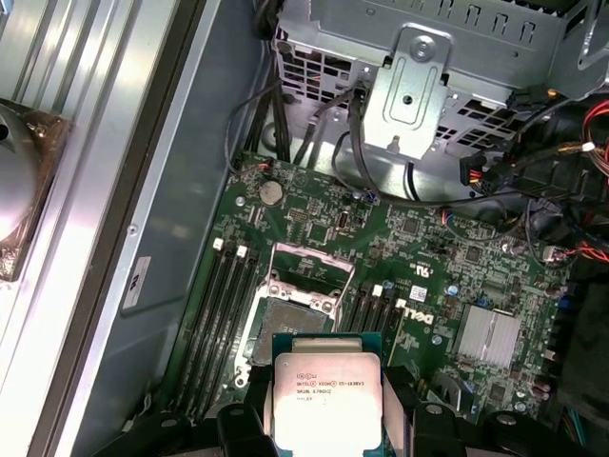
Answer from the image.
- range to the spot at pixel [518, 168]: 244 mm
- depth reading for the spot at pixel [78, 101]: 350 mm
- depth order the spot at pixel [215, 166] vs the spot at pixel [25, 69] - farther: the spot at pixel [25, 69]
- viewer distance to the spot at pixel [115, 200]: 175 mm
